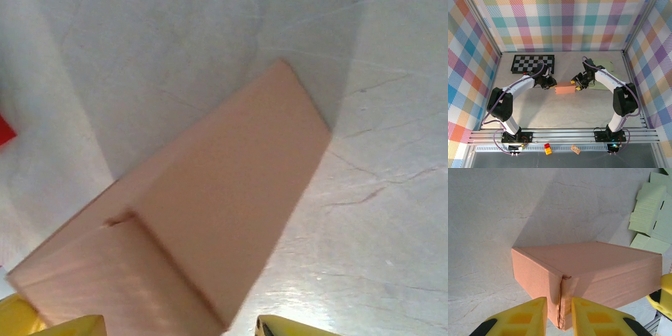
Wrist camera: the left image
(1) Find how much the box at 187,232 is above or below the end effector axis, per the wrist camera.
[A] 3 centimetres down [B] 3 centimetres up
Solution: B
